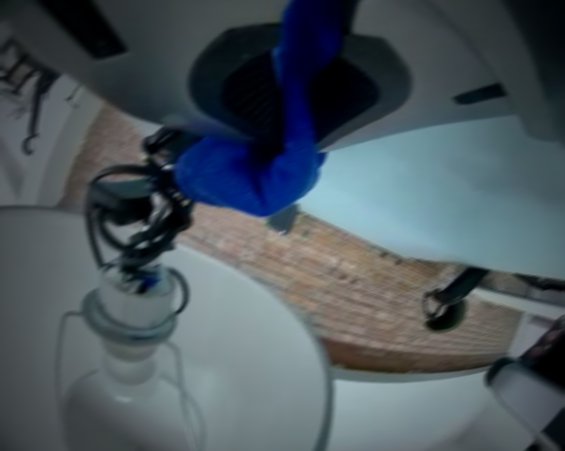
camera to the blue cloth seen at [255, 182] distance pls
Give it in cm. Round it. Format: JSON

{"estimate_cm": 10}

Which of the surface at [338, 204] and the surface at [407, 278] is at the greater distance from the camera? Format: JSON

{"estimate": "surface at [407, 278]"}

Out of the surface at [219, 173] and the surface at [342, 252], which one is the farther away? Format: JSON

{"estimate": "surface at [342, 252]"}

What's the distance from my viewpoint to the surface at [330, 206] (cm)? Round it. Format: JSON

{"estimate_cm": 52}

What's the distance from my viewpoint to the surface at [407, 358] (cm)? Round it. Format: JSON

{"estimate_cm": 76}

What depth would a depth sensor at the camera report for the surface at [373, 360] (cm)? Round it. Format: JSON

{"estimate_cm": 75}

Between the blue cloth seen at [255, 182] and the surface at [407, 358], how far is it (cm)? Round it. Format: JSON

{"estimate_cm": 139}

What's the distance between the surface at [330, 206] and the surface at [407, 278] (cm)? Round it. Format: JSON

{"estimate_cm": 70}

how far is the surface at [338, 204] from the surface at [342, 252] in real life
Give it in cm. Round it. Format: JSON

{"estimate_cm": 37}

